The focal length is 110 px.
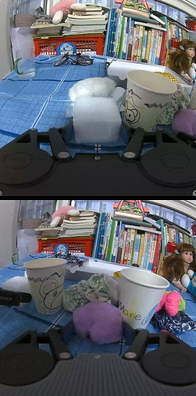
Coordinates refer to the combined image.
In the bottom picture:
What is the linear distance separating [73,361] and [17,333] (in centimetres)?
14.2

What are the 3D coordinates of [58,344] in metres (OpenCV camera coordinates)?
(-0.027, 0.031, 0.068)

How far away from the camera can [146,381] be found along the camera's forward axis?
0.036 m

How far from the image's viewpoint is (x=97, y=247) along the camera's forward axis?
22.22 inches

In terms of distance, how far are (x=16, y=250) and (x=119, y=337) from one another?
0.679 m

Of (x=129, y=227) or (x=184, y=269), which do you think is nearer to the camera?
(x=184, y=269)

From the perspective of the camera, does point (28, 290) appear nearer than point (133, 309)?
No

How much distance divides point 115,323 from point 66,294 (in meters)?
0.109

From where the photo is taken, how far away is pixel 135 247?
1.802 feet

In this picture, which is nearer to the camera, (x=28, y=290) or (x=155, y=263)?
(x=28, y=290)

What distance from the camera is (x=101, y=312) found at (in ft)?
0.437

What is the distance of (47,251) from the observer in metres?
0.624

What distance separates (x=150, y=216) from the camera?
481 millimetres

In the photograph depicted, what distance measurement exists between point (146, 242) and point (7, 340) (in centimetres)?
66.9

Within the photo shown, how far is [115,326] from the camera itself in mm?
126

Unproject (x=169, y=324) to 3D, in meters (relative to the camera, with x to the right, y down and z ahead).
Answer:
(0.117, 0.043, 0.154)

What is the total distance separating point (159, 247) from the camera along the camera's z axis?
472 millimetres
